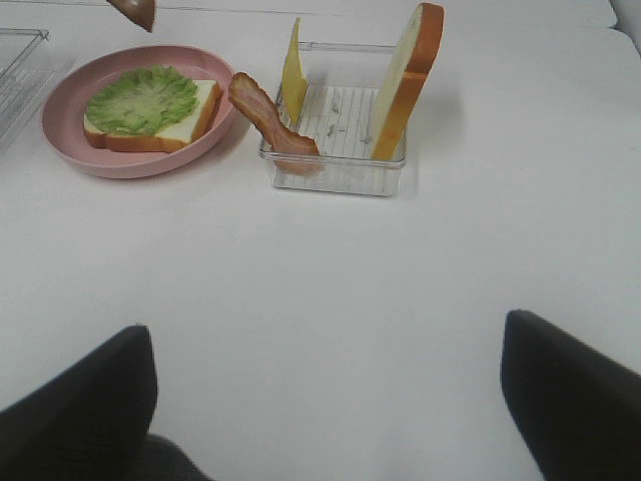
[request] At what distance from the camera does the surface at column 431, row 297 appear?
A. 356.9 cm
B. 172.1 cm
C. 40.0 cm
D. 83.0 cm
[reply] C
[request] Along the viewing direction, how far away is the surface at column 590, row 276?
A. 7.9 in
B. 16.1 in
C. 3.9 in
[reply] B
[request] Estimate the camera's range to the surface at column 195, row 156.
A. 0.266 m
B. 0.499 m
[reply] B
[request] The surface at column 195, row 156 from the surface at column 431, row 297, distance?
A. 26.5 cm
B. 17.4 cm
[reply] A
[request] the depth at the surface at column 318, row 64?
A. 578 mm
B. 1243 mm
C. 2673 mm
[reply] A
